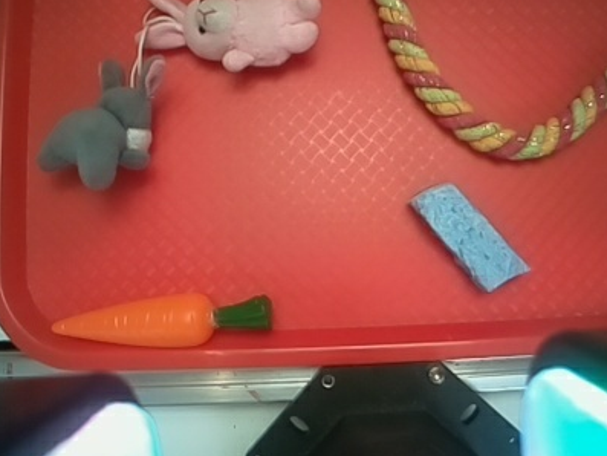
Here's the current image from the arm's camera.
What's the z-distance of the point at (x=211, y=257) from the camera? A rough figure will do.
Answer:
It's 0.31 metres away.
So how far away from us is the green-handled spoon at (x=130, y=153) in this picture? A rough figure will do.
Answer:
I can't find the green-handled spoon in this picture.
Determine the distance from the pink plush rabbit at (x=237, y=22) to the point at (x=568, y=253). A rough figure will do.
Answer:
About 0.24 metres.
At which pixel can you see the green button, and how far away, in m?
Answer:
I don't see any green button in this image.
